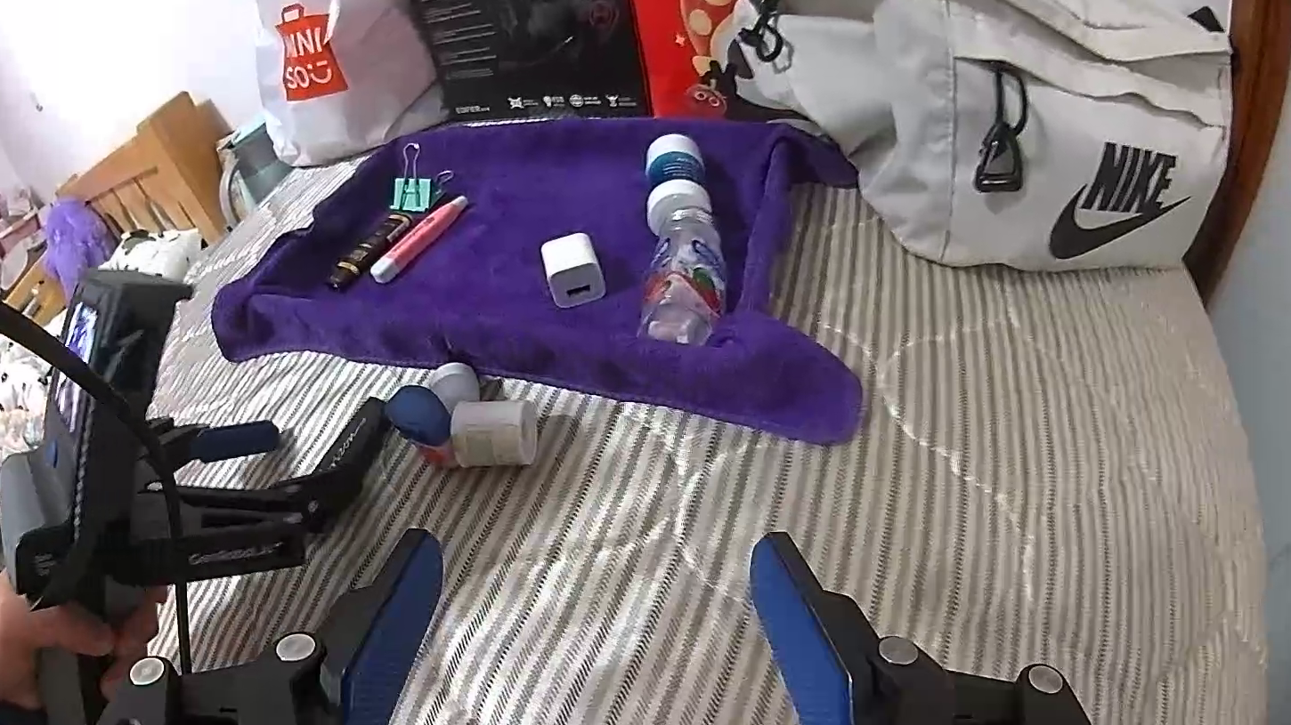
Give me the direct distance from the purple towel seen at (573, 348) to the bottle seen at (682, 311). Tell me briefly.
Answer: Just about 4.9 centimetres.
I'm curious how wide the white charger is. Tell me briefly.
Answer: Approximately 2.7 centimetres.
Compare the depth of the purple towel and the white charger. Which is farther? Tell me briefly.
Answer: The white charger, by depth.
